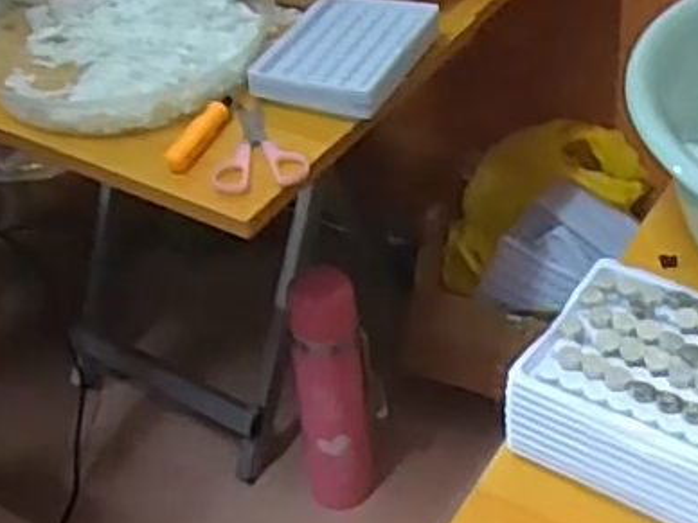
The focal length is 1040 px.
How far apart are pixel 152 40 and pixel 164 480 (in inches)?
18.98

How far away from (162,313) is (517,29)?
1.654 ft

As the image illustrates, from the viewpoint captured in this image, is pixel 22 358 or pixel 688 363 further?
pixel 22 358

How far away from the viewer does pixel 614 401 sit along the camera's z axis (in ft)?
1.453

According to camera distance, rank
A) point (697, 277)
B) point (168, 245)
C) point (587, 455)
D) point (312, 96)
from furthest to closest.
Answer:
point (168, 245) → point (312, 96) → point (697, 277) → point (587, 455)

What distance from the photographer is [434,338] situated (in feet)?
3.411

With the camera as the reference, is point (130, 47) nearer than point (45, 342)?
Yes

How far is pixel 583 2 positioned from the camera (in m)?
1.153

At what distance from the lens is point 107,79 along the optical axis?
2.365 feet

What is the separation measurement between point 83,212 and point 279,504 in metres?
0.367

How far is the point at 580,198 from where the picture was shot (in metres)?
1.020

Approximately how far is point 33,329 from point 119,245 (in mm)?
136

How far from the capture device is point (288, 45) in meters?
0.714

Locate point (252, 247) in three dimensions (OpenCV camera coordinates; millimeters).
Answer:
(-106, -16, 1147)

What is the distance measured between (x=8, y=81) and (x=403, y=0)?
283 mm

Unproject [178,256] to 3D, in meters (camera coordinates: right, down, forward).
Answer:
(-0.184, -0.006, 1.127)

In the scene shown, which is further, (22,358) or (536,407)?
(22,358)

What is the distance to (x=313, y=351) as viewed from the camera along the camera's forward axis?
2.984 feet

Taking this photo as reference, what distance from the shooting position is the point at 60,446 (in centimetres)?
103.3

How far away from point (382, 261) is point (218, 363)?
0.724 ft

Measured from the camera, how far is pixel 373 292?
1106 mm

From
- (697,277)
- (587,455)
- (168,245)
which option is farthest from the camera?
(168,245)

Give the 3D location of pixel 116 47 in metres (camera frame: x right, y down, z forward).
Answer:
(-0.165, -0.152, 0.740)
